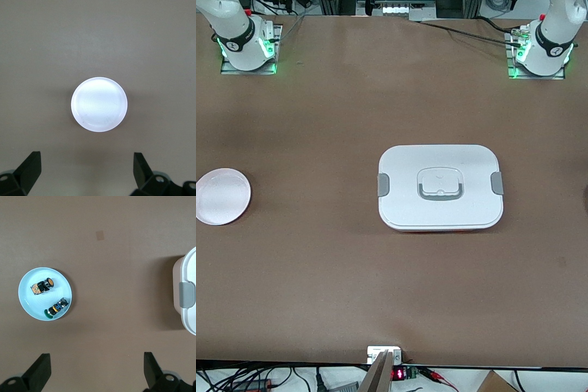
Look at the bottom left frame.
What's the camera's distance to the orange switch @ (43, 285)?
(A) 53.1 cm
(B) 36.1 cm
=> (A)
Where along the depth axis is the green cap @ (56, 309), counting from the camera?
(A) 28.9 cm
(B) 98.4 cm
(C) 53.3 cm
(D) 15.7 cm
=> (C)
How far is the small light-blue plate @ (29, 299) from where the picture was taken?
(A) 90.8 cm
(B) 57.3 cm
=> (B)
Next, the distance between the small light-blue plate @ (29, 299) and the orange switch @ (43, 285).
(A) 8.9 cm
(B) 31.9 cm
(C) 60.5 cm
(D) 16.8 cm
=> (A)
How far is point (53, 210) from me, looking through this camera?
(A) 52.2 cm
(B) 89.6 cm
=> (A)
